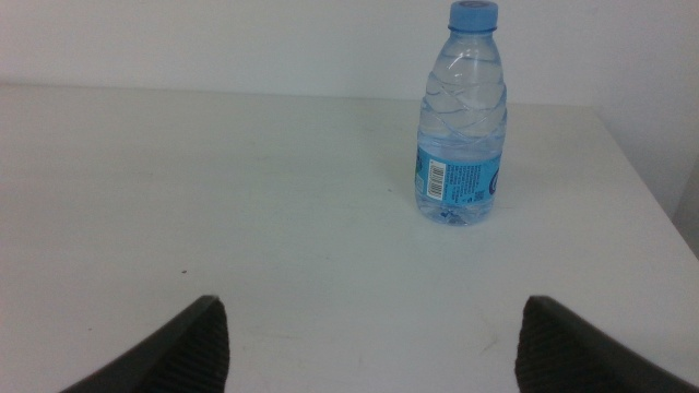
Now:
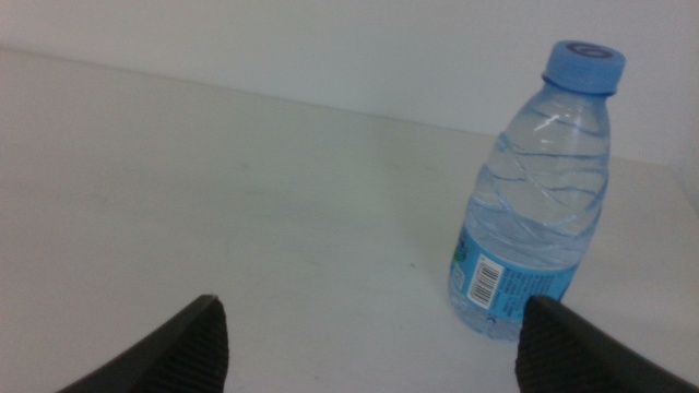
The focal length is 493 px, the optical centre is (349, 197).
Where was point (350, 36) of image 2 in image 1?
[322, 30]
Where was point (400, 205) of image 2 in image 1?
[377, 154]
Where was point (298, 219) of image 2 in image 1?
[300, 171]
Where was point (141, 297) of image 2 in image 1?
[193, 228]
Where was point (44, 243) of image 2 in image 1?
[111, 204]
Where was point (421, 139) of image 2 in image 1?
[390, 107]
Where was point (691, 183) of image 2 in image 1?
[613, 118]
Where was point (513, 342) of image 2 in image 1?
[466, 227]
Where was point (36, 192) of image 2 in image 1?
[94, 173]
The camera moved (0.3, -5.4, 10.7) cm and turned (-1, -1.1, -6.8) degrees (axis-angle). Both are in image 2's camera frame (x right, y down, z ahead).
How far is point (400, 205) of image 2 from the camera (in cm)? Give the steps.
Same point in image 1: (377, 154)
Lens distortion: small
Corrected for the turn = (377, 154) rotated by (1, 1.1, 6.8) degrees = (392, 149)
Shift in y = 149 - 205 = -56 px
Pixels from centre = 149 - 197 = -48 px
Depth = (focal length * move down - pixels from centre * move ahead) / shift = (493 * (-5.4) - (-48) * 10.7) / (-56) = (-2662.2 - (-513.6)) / (-56) = -2148.6 / (-56) = 38.4 cm
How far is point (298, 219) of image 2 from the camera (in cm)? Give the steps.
Same point in image 1: (300, 171)
Lens distortion: small
Corrected for the turn = (300, 171) rotated by (1, 1.1, 6.8) degrees = (313, 157)
Shift in y = 157 - 219 = -62 px
Pixels from centre = 157 - 197 = -40 px
Depth = (focal length * move down - pixels from centre * move ahead) / shift = (493 * (-5.4) - (-40) * 10.7) / (-62) = (-2662.2 - (-428)) / (-62) = -2234.2 / (-62) = 36.0 cm
